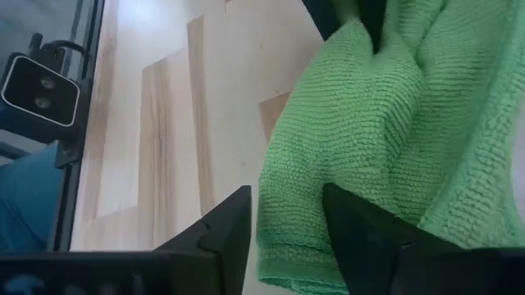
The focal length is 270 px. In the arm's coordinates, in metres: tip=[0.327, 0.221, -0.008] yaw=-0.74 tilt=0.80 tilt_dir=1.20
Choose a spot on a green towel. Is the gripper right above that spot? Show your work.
Green towel: pixel (394, 128)
Spot straight below the gripper: (292, 196)
Error right in the picture ~ 0.044 m
Error up in the picture ~ 0.025 m
Picture right, in the arm's axes = (cos(yaw), sin(yaw)) = (cos(-0.74), sin(-0.74)) = (0.738, -0.674)
Picture up, in the arm's axes = (-sin(yaw), cos(yaw)) = (0.674, 0.738)
Move = error right * picture right + error up * picture up = 0.044 * (0.738, -0.674) + 0.025 * (0.674, 0.738) = (0.049, -0.011) m
New position = tip + move = (0.327, 0.221) + (0.049, -0.011) = (0.376, 0.210) m
Distance to move = sqrt(0.049**2 + (-0.011)**2) = 0.050 m
Lined up (within 0.02 m)? 0.050 >= 0.02, so no
